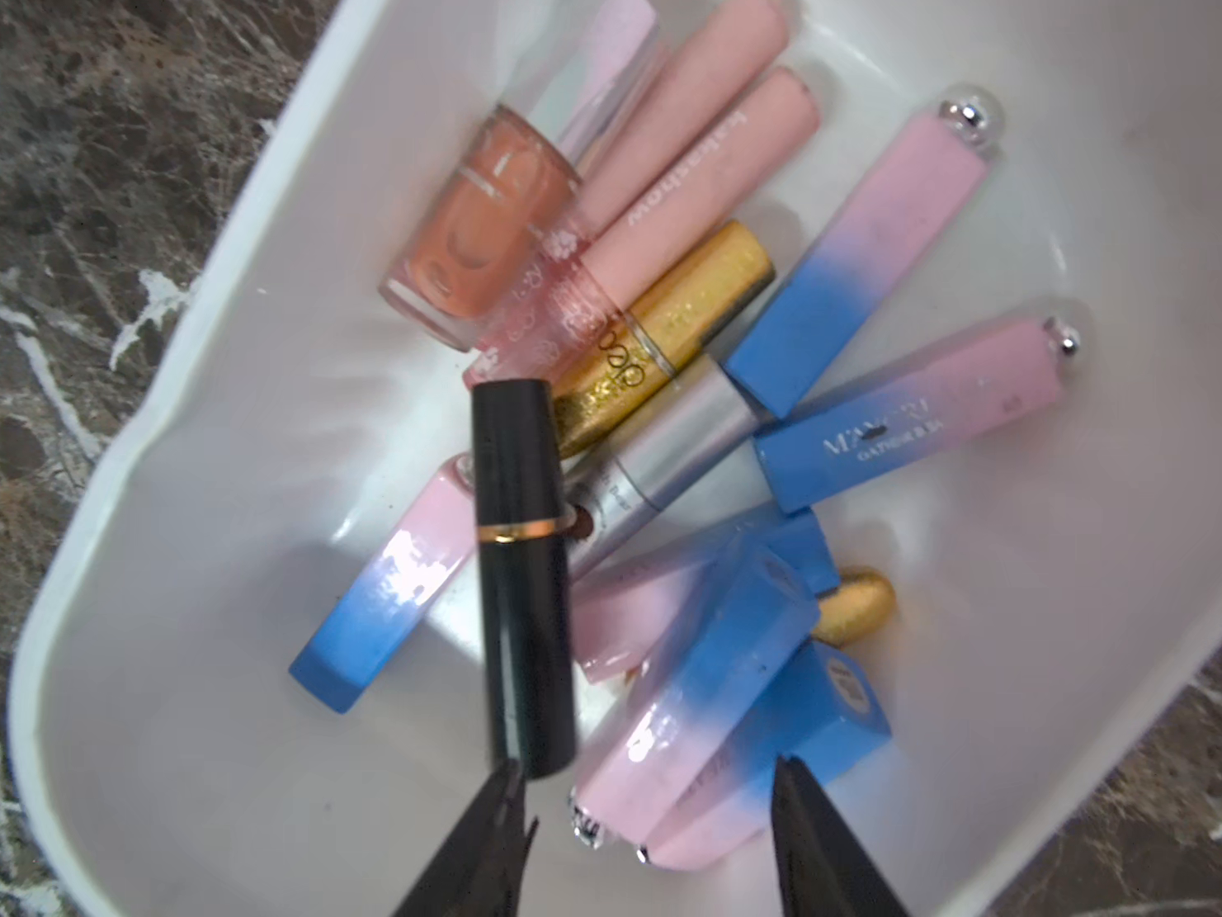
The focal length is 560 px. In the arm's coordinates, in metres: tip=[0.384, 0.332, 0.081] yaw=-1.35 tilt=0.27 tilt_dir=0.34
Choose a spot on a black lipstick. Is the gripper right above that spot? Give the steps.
Black lipstick: at (526, 597)
Going straight down, the gripper lands at: (655, 601)
Offset right in the picture ≈ -0.026 m
Offset up in the picture ≈ 0.011 m
Picture right, in the arm's axes = (cos(yaw), sin(yaw)) = (cos(-1.35), sin(-1.35)) = (0.219, -0.976)
Picture up, in the arm's axes = (-sin(yaw), cos(yaw)) = (0.976, 0.219)
Move = offset right × picture right + offset up × picture up = -0.026 × (0.219, -0.976) + 0.011 × (0.976, 0.219) = (0.005, 0.028) m
New position = tip + move = (0.384, 0.332) + (0.005, 0.028) = (0.389, 0.360) m
Distance to move = √(0.005² + 0.028²) = 0.028 m
Lined up (within 0.02 m)? 0.028 ≥ 0.02, so no
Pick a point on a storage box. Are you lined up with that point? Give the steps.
Storage box: at (1145, 184)
Going straight down, the gripper lands at: (655, 601)
Offset right in the picture ≈ 0.102 m
Offset up in the picture ≈ 0.092 m
Picture right, in the arm's axes = (cos(yaw), sin(yaw)) = (cos(-1.35), sin(-1.35)) = (0.219, -0.976)
Picture up, in the arm's axes = (-sin(yaw), cos(yaw)) = (0.976, 0.219)
Move = offset right × picture right + offset up × picture up = 0.102 × (0.219, -0.976) + 0.092 × (0.976, 0.219) = (0.112, -0.079) m
New position = tip + move = (0.384, 0.332) + (0.112, -0.079) = (0.496, 0.253) m
Distance to move = √(0.112² + (-0.079)²) = 0.137 m
Lined up (within 0.02 m)? 0.137 ≥ 0.02, so no
